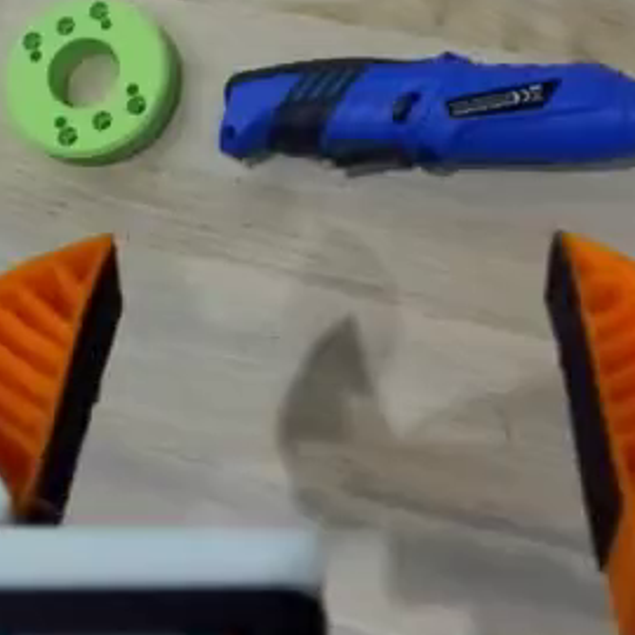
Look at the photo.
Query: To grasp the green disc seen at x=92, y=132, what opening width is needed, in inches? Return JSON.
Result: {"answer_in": 3.3}
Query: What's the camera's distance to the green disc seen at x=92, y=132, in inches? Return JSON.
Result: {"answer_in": 17.0}
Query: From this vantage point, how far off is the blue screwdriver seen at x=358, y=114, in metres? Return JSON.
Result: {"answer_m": 0.397}
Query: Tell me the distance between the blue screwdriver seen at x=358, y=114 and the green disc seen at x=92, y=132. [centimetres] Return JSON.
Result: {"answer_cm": 13.6}
